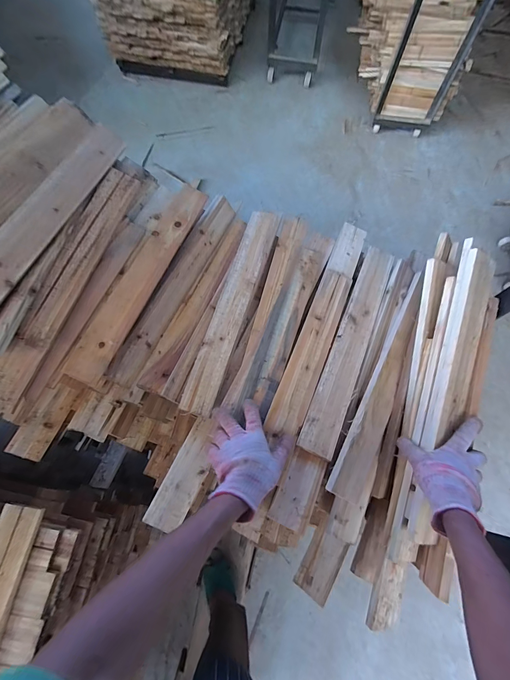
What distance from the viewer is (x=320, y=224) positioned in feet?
7.364

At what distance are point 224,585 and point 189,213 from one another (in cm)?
114.6

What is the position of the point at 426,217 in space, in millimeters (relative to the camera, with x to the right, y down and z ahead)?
(1269, -907, 2314)

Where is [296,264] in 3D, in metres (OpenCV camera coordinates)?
(0.092, -0.167, 0.692)

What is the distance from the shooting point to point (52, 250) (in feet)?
1.781

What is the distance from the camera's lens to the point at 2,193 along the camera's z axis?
19.79 inches

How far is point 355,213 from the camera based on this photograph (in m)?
2.287

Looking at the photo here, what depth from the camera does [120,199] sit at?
629 millimetres

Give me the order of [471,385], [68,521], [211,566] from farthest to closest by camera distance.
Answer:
[211,566] > [68,521] > [471,385]

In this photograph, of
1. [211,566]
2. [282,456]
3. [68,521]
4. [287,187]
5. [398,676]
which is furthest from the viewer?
[287,187]

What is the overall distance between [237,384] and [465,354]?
0.402m

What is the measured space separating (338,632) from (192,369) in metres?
1.548

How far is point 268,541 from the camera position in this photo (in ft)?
2.233

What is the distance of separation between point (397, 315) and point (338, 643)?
1571 mm

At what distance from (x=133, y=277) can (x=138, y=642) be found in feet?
1.772

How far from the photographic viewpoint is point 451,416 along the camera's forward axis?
520mm

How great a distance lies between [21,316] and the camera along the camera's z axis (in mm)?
499

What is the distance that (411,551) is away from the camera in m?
0.535

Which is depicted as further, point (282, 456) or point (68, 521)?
point (68, 521)

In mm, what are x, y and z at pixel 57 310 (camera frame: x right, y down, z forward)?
(-337, -50, 535)

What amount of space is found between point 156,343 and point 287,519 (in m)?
0.419

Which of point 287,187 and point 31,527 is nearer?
point 31,527

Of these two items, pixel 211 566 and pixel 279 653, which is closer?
pixel 211 566
